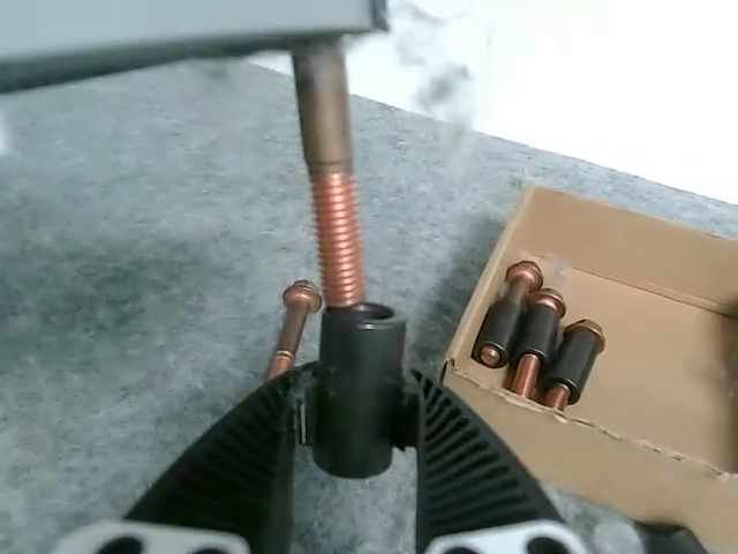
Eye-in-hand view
<question>What's the distance to the spot at pixel (241, 398) from the camera position in inches?</question>
<answer>The depth is 9.2 inches.</answer>
<question>distance from camera to the black sleeve at pixel (360, 347) in inches?</question>
<answer>The black sleeve at pixel (360, 347) sits about 4.3 inches away.</answer>
<question>how much deeper in the frame is the spot at pixel (593, 210) than the spot at pixel (487, 331)
(in inches)</question>
<answer>My estimate is 1.9 inches.</answer>
<question>So which is further, the loose bolt at pixel (290, 329) or the spot at pixel (682, 128)?</question>
<answer>The spot at pixel (682, 128) is further away.</answer>
<question>What is the true 3D distance from the black sleeve at pixel (360, 347) to the loose bolt at pixel (290, 329) in inches?</question>
<answer>5.9 inches</answer>
<question>Say the depth of the spot at pixel (501, 330). (in inches)</question>
<answer>Roughly 9.7 inches.</answer>
<question>Please tell me the depth of the spot at pixel (362, 374) as seen from the camera. (in inches)</question>
<answer>Close to 4.3 inches.</answer>
